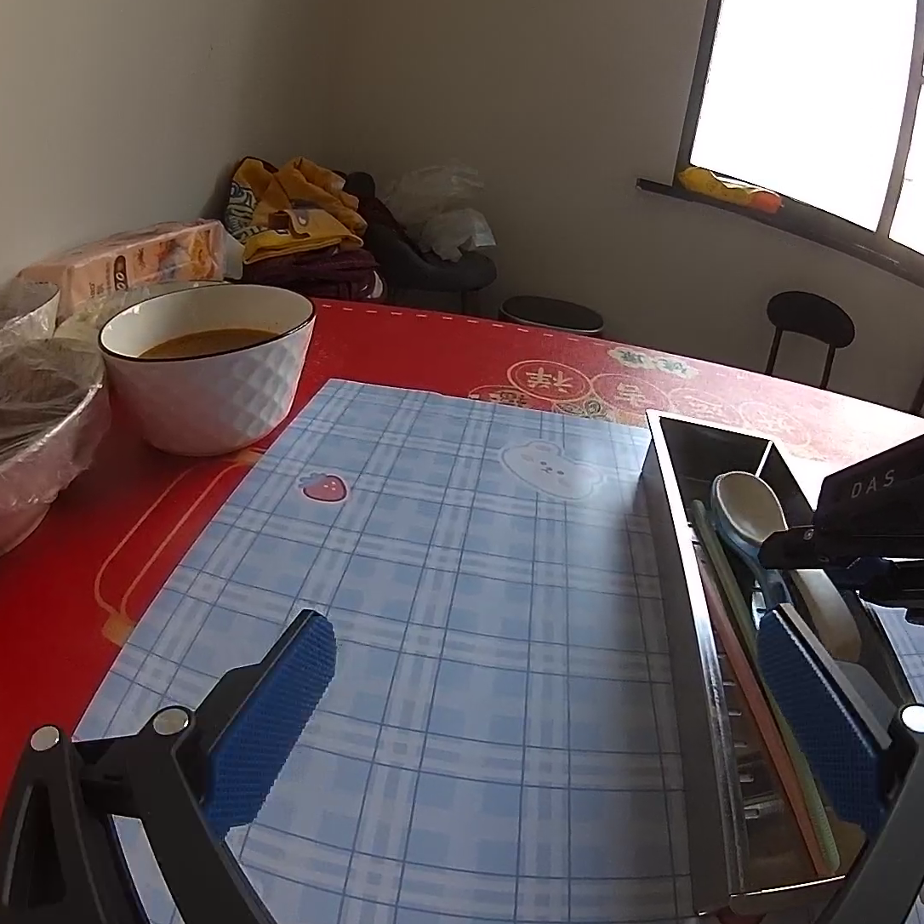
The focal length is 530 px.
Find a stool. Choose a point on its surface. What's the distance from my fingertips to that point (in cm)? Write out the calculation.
Where the fingertips would meet: pixel (540, 597), depth ≈ 13.1 cm
Stool: pixel (534, 307), depth ≈ 114.3 cm
Ahead = object depth - fingertip depth = 114.3 - 13.1 = 101.2 cm
Right of the fingertips ≈ -1.6 cm
Down from the fingertips ≈ -37.9 cm
Straight-line distance = sqrt(ahead^2 + right^2 + down^2) = sqrt(101.2^2 + (-1.6)^2 + (-37.9)^2) = 108.1 cm
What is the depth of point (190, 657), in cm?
16.2
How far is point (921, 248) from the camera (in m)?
1.24
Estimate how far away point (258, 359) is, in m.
0.25
